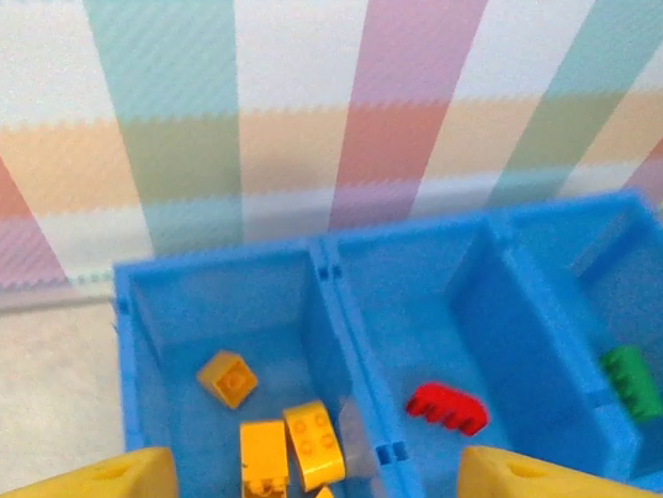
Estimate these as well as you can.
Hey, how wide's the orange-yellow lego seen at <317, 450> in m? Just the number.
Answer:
0.032
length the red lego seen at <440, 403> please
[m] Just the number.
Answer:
0.063
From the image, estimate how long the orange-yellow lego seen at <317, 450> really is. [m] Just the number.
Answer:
0.059
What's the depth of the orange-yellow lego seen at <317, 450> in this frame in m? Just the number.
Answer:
0.355
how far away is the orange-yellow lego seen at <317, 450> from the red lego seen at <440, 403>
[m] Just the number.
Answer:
0.110
